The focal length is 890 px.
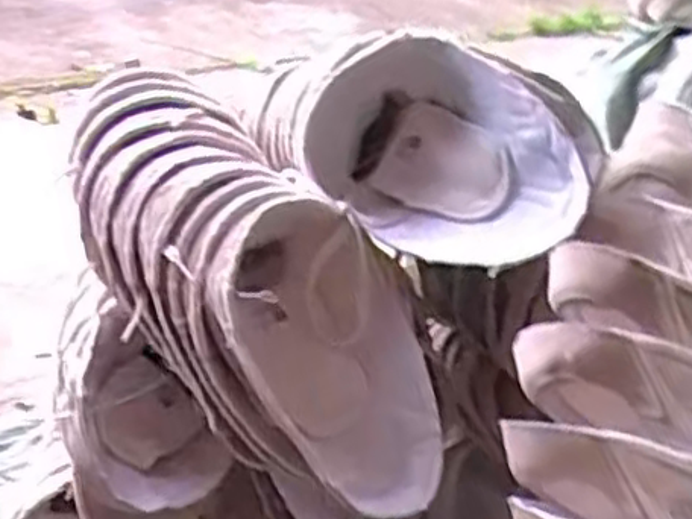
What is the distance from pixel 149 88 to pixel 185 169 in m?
0.133

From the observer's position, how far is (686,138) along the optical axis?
60.7cm

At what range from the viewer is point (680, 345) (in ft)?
1.676

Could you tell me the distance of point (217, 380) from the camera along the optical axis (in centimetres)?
61.1

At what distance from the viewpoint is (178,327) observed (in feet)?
1.992

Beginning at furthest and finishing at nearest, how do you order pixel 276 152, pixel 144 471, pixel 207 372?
pixel 276 152
pixel 144 471
pixel 207 372

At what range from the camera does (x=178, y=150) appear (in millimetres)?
690

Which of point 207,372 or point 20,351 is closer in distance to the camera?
point 207,372

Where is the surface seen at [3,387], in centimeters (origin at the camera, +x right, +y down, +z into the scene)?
(-46.0, 17.2, 119.5)

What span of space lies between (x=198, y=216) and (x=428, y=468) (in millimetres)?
236

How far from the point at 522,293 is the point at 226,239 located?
0.813 ft

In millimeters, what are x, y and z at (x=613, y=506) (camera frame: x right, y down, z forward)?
(148, 136, 503)

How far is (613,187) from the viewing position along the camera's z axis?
60.8 cm

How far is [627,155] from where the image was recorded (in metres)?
0.616

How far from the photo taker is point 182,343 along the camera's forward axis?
0.606 meters

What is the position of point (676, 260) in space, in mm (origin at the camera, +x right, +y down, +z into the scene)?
(203, 0, 556)

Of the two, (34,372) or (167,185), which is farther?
(34,372)

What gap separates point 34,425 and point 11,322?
0.272m

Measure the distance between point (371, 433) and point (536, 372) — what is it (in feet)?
0.479

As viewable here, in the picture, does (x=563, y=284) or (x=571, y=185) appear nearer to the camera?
(x=563, y=284)

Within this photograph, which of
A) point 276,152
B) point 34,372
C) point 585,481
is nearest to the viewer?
point 585,481

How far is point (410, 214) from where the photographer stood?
0.688m

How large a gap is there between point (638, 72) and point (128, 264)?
37.75 inches
